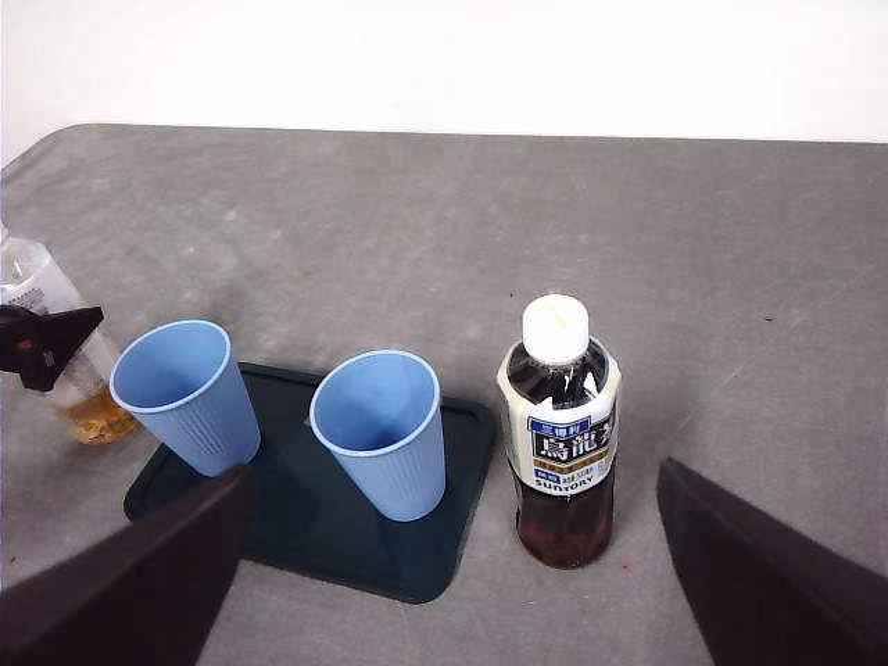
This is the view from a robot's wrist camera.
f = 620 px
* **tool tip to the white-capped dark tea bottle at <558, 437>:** 0.189 meters.
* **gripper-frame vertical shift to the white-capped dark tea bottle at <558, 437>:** Down: 0.087 meters.
